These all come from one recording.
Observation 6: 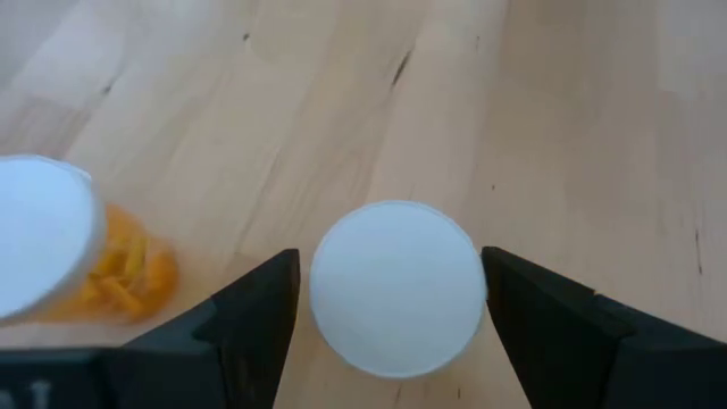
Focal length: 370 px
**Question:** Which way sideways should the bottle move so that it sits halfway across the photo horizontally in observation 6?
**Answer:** right

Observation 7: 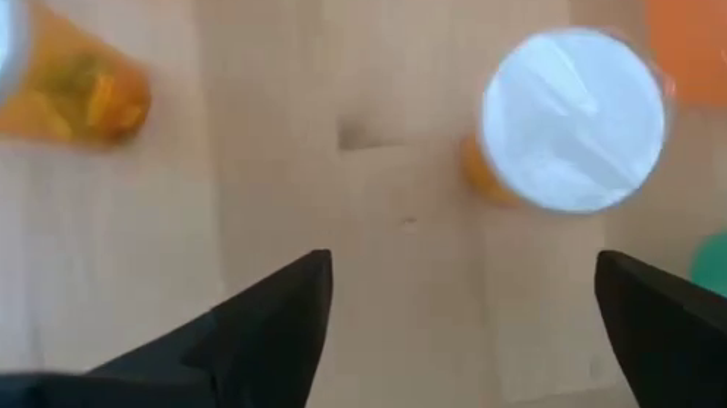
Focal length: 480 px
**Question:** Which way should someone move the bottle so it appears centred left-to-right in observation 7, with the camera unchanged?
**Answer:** right

